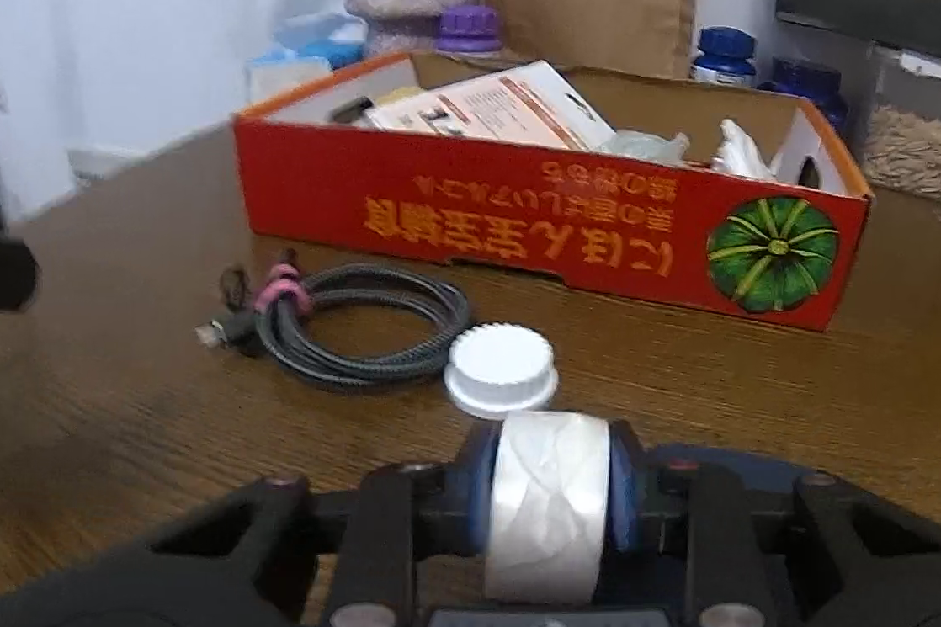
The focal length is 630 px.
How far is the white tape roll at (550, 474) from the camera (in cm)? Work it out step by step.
True size ≈ 2.0 cm
Edge pixels: (491, 503), (605, 512)
Size in pixels = √((605 - 491)² + (512 - 503)²) = 114 px
Distance = focal length × true size / size in pixels = 630 × 2.0 / 114 = 11.1 cm
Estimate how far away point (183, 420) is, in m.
0.21
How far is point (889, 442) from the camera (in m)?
0.22
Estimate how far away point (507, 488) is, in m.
0.11
